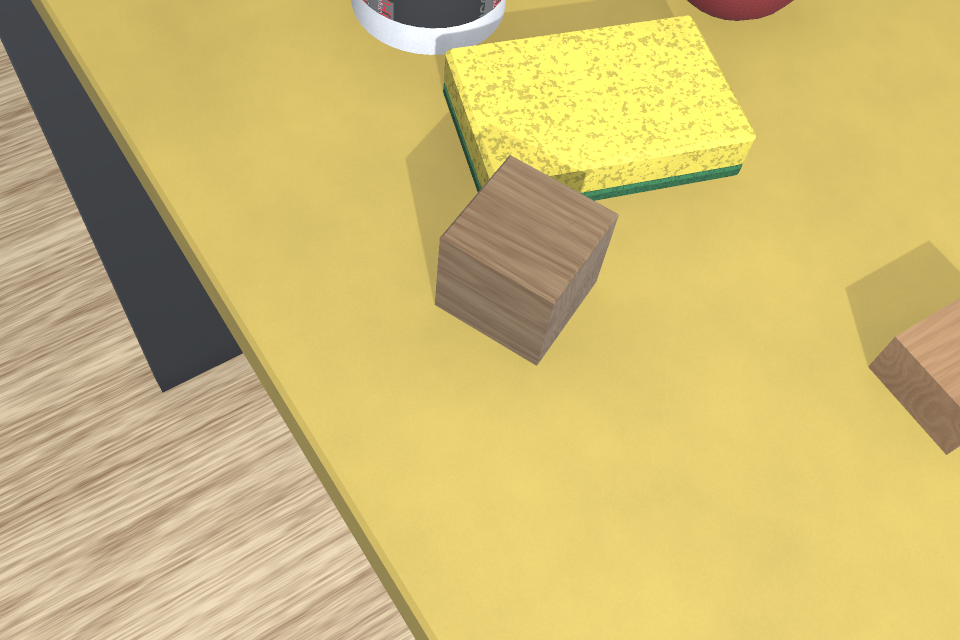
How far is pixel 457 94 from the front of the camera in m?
0.382

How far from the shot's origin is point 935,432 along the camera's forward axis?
340 millimetres

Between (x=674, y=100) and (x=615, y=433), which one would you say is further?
(x=674, y=100)

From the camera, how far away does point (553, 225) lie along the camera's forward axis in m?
0.323

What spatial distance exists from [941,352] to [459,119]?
19.8 cm

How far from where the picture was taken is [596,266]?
1.130 ft

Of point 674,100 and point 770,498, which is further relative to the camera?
point 674,100

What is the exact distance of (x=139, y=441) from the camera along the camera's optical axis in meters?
1.023

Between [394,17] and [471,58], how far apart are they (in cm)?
4.3

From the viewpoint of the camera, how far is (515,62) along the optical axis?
1.270 feet

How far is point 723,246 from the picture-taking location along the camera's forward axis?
37.9cm

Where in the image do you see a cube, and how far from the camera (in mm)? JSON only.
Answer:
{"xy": [522, 258], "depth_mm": 315}

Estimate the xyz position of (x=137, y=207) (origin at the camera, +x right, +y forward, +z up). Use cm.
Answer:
(-28.5, 80.7, 9.4)

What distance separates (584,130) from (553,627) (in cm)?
18.3

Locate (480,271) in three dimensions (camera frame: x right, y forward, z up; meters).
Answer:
(0.000, 0.318, 0.016)

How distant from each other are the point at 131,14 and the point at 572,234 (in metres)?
0.229

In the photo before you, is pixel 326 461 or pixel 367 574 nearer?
pixel 326 461

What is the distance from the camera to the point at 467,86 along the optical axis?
378mm
